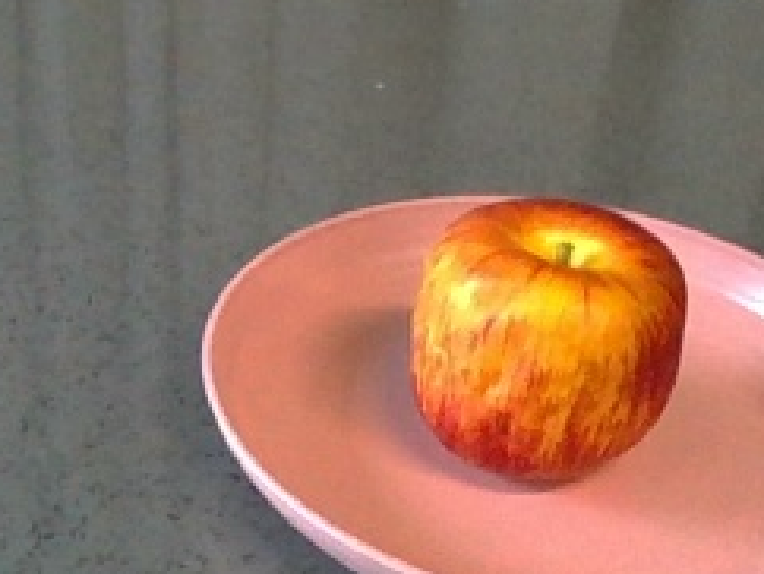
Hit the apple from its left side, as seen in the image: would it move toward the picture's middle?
no
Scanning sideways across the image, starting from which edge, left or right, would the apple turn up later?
left
